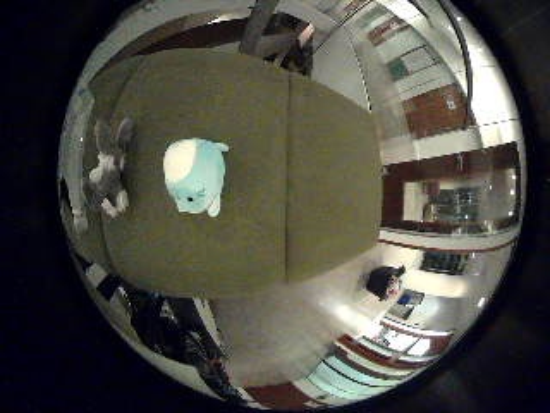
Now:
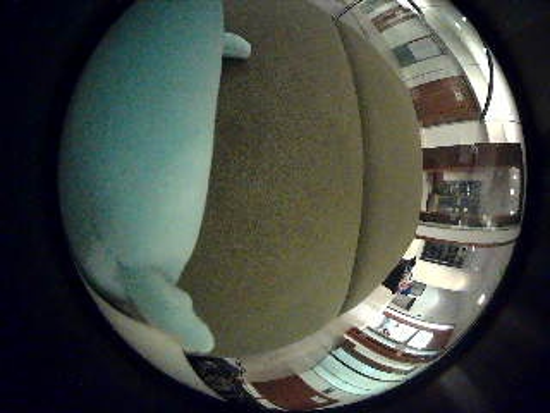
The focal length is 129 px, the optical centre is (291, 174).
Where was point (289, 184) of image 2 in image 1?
[241, 192]
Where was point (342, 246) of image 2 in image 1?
[269, 222]
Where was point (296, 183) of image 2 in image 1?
[243, 192]
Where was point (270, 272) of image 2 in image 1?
[233, 224]
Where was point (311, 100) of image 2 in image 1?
[252, 159]
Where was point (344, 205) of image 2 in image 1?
[268, 202]
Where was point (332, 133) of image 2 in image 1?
[262, 172]
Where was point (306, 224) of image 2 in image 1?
[247, 207]
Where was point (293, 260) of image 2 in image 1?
[242, 221]
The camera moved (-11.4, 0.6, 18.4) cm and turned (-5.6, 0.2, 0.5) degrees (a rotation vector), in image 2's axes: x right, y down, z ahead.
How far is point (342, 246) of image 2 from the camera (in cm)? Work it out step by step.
In image 1: (269, 222)
Lens distortion: too large to triangulate
Estimated depth ~ 13.1 cm
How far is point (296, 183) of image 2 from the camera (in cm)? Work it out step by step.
In image 1: (243, 192)
Lens distortion: small
Corrected for the turn = (243, 192) rotated by (5.6, -0.2, -0.5) degrees = (243, 180)
Parallax in x = 243 - 296 = -53 px
Pixels from centre = 243 - 291 = -48 px
Depth = (focal length * move right - pixels from centre * move ahead) / parallax = (129 * (-11.4) - (-48) * 18.4) / (-53) = (-1470.6 - (-883.2)) / (-53) = -587.4 / (-53) = 11.1 cm
